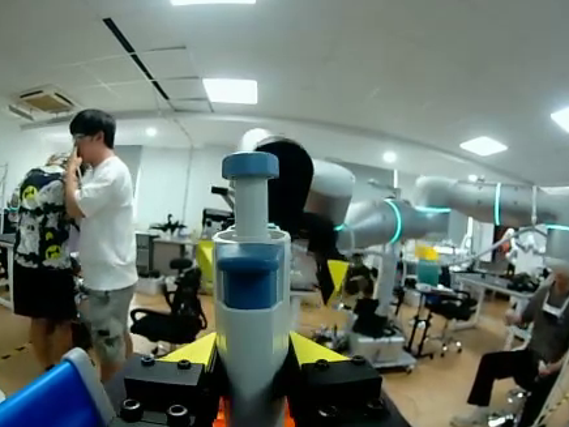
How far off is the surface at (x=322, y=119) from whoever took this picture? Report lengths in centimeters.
376.2 cm
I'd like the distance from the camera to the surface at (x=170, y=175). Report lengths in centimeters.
507.9 cm
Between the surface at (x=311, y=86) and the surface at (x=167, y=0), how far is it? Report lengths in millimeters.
1790 mm
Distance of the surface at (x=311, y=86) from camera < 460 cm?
yep
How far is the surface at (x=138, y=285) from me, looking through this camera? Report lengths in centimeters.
329.8 cm
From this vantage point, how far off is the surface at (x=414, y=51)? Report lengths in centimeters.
183.7 cm
